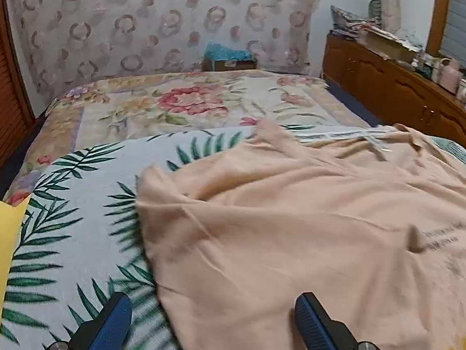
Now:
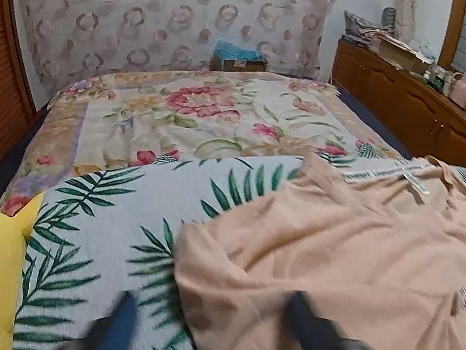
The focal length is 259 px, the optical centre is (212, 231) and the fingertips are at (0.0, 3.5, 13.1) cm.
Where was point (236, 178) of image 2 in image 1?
[198, 143]
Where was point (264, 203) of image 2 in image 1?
[217, 156]
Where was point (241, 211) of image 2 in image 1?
[197, 164]
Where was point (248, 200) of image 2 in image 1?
[206, 156]
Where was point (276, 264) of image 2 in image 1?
[225, 199]
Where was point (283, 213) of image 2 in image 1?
[232, 162]
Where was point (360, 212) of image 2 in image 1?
[311, 163]
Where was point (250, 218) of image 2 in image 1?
[204, 168]
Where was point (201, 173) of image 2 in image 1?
[169, 142]
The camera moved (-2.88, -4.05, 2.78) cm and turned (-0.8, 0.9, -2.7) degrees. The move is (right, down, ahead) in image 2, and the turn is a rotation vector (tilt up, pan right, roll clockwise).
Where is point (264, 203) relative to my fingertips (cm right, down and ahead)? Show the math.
Same point in image 1: (217, 156)
Lens distortion: small
Corrected for the turn = (217, 156) rotated by (0.8, -0.9, 2.7) degrees = (217, 152)
Parallax in y = 152 − 203 = -51 px
Pixels from centre = 152 − 231 = -79 px
Depth = (focal length × move down − pixels from centre × move ahead) ÷ parallax = (259 × (-4.05) − (-79) × 2.78) ÷ (-51) = (-1048.95 − (-219.62)) ÷ (-51) = -829.33 ÷ (-51) = 16.3 cm
Right of the camera = (x − centre x) × depth ÷ focal length = (264 − 212) × 16.3 ÷ 259 = 3.3 cm
Down from the camera = (y − centre y) × depth ÷ focal length = (203 − 231) × 16.3 ÷ 259 = -1.8 cm
From the fingertips = (right, down, depth) − fingertips = (3.3, -1.8, 16.3) − (0.0, 3.5, 13.1) = (3.3, -5.3, 3.2) cm
Between the fingers? no
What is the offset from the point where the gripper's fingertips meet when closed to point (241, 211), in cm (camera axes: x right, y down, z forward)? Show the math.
Same point in image 1: (197, 164)
Lens distortion: small
Corrected for the turn = (197, 164) rotated by (0.8, -0.9, 2.7) degrees = (196, 159)
Parallax in y = 159 − 211 = -52 px
Pixels from centre = 159 − 231 = -72 px
Depth = (focal length × move down − pixels from centre × move ahead) ÷ parallax = (259 × (-4.05) − (-72) × 2.78) ÷ (-52) = (-1048.95 − (-200.16)) ÷ (-52) = -848.79 ÷ (-52) = 16.3 cm
Right of the camera = (x − centre x) × depth ÷ focal length = (241 − 212) × 16.3 ÷ 259 = 1.8 cm
Down from the camera = (y − centre y) × depth ÷ focal length = (211 − 231) × 16.3 ÷ 259 = -1.3 cm
From the fingertips = (right, down, depth) − fingertips = (1.8, -1.3, 16.3) − (0.0, 3.5, 13.1) = (1.8, -4.8, 3.2) cm
Between the fingers? no
